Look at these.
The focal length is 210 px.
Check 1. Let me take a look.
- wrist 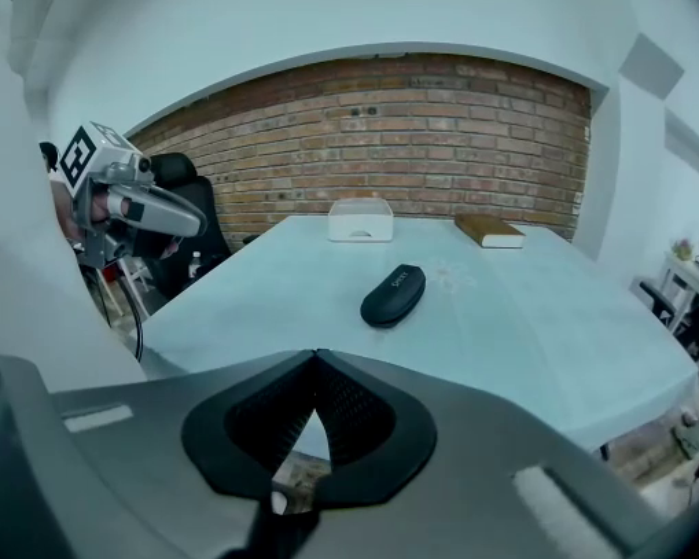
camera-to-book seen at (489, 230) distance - 59.8 cm
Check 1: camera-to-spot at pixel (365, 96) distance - 65.8 cm
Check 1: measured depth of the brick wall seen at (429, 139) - 71.7 cm
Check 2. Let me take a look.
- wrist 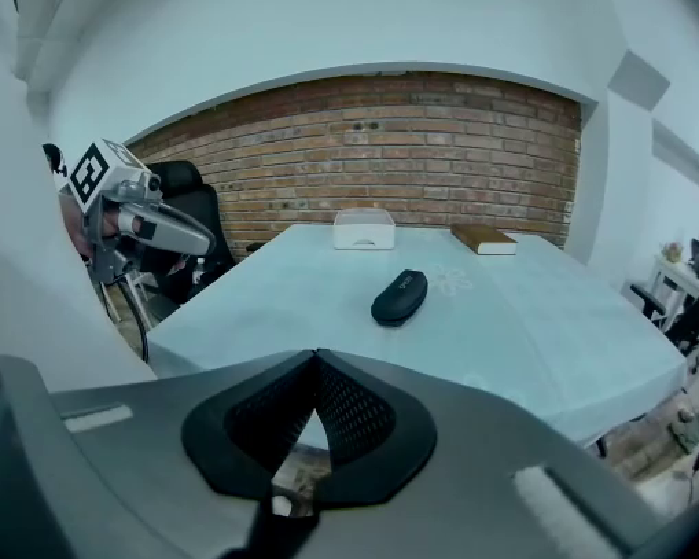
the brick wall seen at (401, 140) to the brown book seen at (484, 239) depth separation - 12.8 cm
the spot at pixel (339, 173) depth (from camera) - 88.0 cm
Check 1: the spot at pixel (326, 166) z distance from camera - 83.9 cm
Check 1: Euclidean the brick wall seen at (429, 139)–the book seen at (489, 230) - 43.9 cm
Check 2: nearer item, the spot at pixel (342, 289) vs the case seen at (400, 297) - the case seen at (400, 297)
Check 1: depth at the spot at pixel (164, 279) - 73.6 cm
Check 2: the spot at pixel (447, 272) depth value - 55.6 cm
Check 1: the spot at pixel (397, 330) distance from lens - 34.5 cm
